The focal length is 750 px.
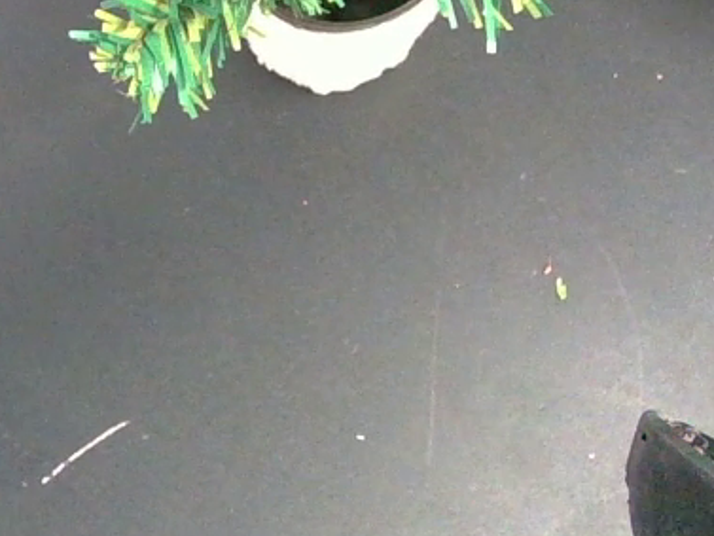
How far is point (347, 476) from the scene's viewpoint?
317 mm

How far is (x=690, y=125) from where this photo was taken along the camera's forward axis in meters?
0.361

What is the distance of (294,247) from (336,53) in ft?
0.285

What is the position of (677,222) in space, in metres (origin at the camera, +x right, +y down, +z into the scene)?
(0.144, -0.021, 0.351)

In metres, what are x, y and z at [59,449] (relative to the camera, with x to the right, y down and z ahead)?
(-0.125, 0.076, 0.307)

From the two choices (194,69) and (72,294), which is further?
(72,294)

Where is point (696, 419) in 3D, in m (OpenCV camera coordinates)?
(0.143, 0.063, 0.336)

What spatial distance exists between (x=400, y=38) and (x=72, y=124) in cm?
15.6

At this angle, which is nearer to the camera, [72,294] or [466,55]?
[72,294]

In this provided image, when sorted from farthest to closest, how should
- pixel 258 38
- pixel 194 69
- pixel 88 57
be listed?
pixel 88 57 > pixel 258 38 > pixel 194 69

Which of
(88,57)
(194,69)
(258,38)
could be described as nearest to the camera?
(194,69)

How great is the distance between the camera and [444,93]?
1.157 ft

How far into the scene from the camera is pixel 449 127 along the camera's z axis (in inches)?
13.77

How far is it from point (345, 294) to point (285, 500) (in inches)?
3.52

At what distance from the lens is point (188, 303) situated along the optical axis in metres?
0.323

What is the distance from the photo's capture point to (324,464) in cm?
31.7

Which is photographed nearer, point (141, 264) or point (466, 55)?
point (141, 264)

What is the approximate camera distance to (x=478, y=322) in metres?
0.334

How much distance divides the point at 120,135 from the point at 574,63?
0.220 m

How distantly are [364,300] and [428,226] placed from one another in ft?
0.147

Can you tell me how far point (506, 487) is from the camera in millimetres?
323

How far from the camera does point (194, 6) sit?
19.0cm
